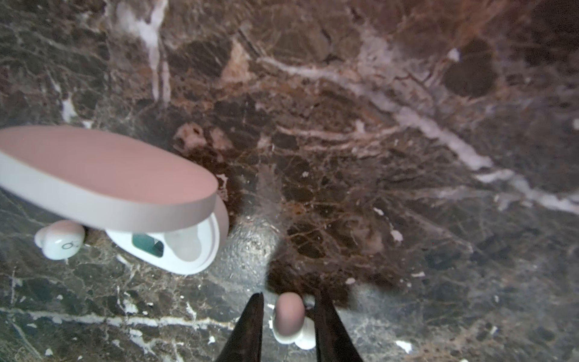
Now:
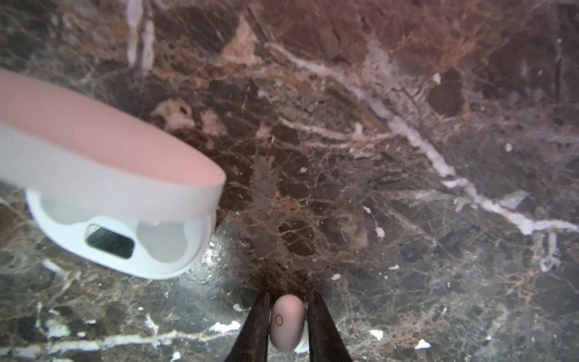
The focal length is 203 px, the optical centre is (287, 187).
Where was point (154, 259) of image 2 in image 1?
[178, 258]
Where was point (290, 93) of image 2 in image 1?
[284, 101]
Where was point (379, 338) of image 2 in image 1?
[407, 351]
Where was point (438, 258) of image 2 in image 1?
[477, 266]
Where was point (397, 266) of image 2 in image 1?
[422, 273]
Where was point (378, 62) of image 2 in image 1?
[375, 52]
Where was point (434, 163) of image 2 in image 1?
[460, 155]
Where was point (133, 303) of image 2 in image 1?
[176, 292]
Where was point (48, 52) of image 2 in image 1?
[104, 101]
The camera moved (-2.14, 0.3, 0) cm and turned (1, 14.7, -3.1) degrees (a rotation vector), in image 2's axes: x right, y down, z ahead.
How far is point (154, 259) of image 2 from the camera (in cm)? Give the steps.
In image 1: (178, 258)
Lens distortion: small
Without the rotation = (178, 258) rotated by (-1, -14.7, 3.1) degrees = (92, 268)
Disparity in x = 92 - 154 = -62 px
Pixels from centre = 92 - 287 = -195 px
Depth = (focal length * move right - pixels from centre * move ahead) / disparity = (203 * (-2.14) - (-195) * 0) / (-62) = (-434.42 - 0) / (-62) = -434.42 / (-62) = 7.0 cm
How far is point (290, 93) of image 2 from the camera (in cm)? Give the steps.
In image 1: (284, 101)
Lens distortion: small
Without the rotation = (284, 101) rotated by (-1, -14.7, 3.1) degrees = (236, 101)
Disparity in x = 236 - 290 = -54 px
Pixels from centre = 236 - 287 = -51 px
Depth = (focal length * move right - pixels from centre * move ahead) / disparity = (203 * (-2.14) - (-51) * 0) / (-54) = (-434.42 - 0) / (-54) = -434.42 / (-54) = 8.0 cm
